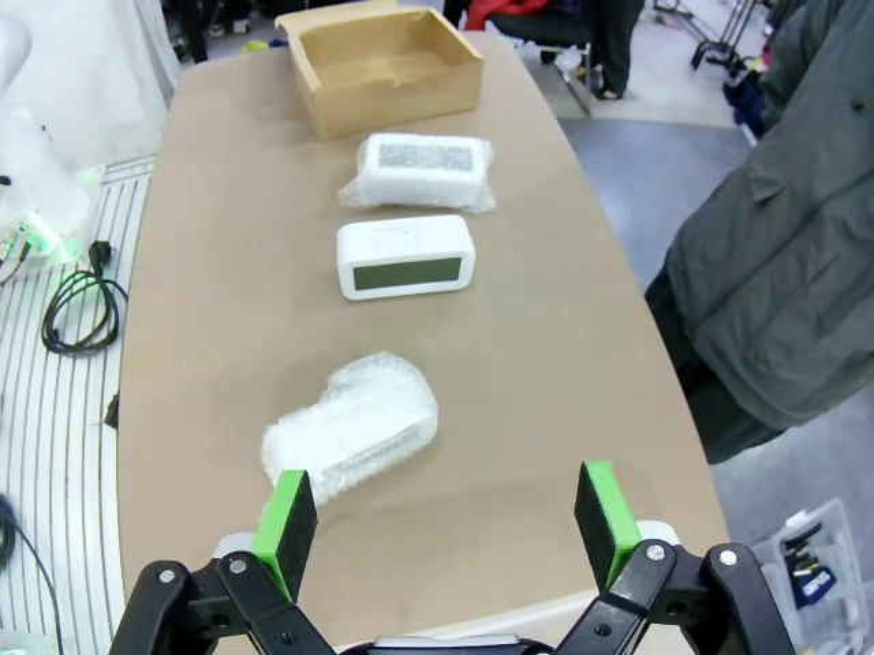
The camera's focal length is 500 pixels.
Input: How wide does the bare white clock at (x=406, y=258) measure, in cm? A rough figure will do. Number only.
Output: 8
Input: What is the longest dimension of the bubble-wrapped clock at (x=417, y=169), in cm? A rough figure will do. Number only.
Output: 15
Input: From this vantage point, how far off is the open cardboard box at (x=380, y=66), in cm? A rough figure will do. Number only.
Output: 73
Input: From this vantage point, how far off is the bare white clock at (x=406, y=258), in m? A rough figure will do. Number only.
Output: 0.47
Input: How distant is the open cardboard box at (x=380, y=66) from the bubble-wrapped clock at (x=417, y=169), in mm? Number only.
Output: 325
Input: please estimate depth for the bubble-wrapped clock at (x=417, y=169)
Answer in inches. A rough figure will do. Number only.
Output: 21
